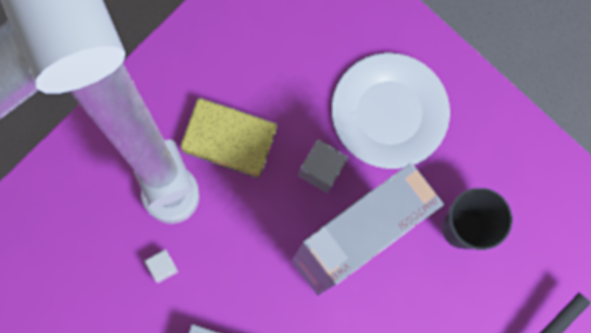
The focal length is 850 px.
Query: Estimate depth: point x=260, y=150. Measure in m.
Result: 1.135 meters
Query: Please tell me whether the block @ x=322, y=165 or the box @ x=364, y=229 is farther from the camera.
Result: the block
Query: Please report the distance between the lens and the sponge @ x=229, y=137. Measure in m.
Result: 1.135 meters
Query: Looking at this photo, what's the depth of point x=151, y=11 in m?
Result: 1.979 meters
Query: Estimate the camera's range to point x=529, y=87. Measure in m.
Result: 2.001 meters
